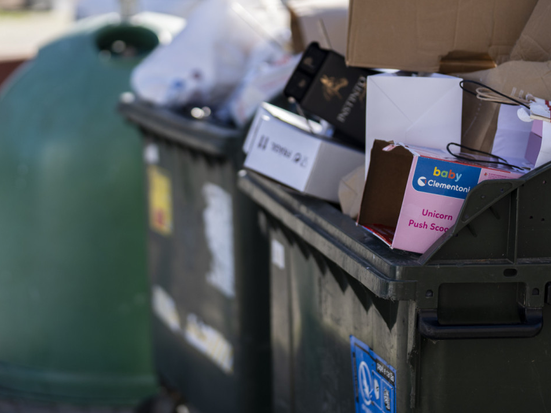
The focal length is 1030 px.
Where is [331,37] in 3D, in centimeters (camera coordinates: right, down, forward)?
(16, -49, 299)

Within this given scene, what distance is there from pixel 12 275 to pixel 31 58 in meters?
1.05

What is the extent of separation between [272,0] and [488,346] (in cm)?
212

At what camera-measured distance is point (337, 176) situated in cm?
254

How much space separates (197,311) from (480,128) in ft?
4.77

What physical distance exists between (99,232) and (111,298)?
0.91 ft

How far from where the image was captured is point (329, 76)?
8.88ft

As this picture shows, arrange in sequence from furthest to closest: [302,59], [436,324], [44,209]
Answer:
[44,209]
[302,59]
[436,324]

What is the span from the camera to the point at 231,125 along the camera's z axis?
10.7ft

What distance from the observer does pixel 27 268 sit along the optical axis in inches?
166

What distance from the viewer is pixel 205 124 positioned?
10.5 ft

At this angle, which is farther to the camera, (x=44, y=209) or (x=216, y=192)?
(x=44, y=209)

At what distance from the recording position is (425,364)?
6.73 feet

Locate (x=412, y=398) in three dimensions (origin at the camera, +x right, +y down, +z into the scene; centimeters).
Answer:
(27, 38, 205)

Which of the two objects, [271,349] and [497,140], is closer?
[497,140]

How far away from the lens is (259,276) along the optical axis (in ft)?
10.2

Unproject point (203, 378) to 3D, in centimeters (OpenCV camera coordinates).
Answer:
(-24, 57, 344)

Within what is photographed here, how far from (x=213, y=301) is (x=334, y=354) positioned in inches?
36.1

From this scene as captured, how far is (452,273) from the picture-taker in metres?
1.99

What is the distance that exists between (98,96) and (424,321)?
8.01ft

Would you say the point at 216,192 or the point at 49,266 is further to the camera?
the point at 49,266

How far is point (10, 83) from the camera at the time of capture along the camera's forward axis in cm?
436

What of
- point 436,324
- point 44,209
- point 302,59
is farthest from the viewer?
point 44,209
